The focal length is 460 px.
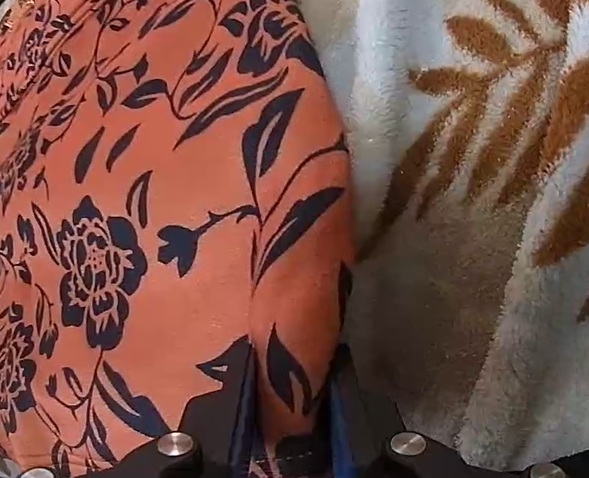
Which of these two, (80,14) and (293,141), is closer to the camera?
(293,141)

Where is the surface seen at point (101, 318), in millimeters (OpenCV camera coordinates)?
(-86, 36, 191)

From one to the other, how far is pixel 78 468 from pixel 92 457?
0.72 inches

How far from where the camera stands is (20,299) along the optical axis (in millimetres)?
251

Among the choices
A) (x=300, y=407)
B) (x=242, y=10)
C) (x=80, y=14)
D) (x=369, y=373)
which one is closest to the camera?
(x=300, y=407)

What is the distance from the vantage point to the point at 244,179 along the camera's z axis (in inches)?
5.67

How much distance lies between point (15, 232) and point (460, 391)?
0.265 meters

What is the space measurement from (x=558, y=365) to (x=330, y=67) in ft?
0.388

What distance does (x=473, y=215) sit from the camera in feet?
0.385

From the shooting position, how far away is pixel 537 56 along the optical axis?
0.357 feet

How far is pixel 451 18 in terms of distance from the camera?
12.6cm

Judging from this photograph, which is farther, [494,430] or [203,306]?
[203,306]

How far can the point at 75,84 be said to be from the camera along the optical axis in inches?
10.71

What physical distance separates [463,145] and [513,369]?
0.062 metres

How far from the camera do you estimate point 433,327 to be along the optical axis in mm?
120

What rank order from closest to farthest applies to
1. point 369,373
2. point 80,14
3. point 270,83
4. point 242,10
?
point 369,373
point 270,83
point 242,10
point 80,14

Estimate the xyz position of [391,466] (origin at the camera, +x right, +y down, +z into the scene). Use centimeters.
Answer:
(1.7, 4.0, 7.3)

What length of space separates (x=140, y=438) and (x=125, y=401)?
1.7cm

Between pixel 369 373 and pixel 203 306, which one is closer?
pixel 369 373

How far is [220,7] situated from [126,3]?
10.9 cm

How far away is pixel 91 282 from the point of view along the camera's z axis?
20.0 cm

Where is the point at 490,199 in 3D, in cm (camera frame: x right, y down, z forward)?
(5.2, -1.0, 11.5)

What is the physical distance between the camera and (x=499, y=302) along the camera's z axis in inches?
4.31
